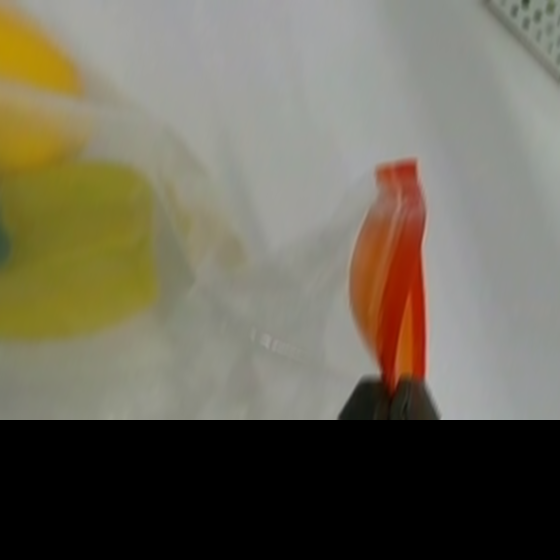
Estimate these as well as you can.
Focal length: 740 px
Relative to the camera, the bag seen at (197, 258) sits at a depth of 329 mm.
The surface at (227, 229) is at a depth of 345 mm.
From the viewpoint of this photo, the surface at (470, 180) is 433 mm away.
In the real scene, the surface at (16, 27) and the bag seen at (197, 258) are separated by 111 mm, point to point.
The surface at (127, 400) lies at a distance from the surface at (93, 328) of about 31 mm.
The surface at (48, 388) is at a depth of 285 mm.
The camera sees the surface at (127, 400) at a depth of 296 mm.
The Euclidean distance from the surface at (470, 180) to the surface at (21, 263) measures 258 mm.
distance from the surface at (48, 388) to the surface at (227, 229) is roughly 105 mm
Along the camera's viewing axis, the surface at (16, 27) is 299 mm out.
